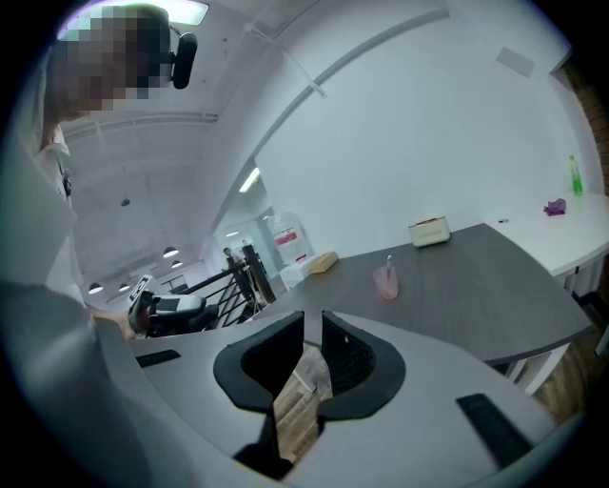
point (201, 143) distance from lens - 201.0 centimetres
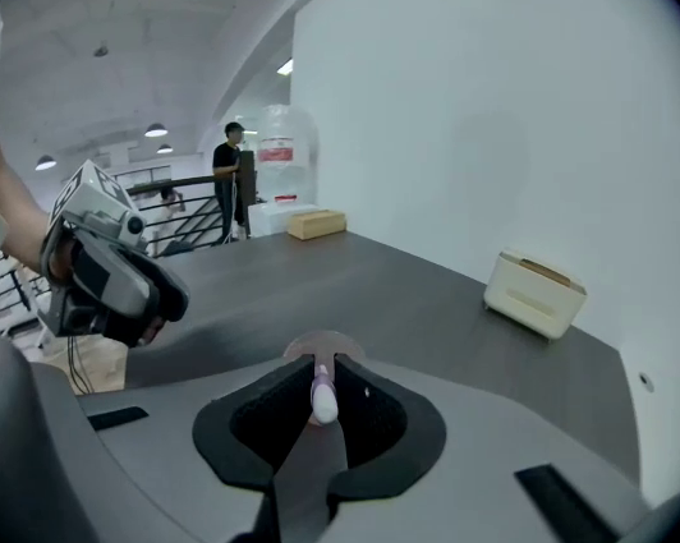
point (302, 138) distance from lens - 68.9 centimetres
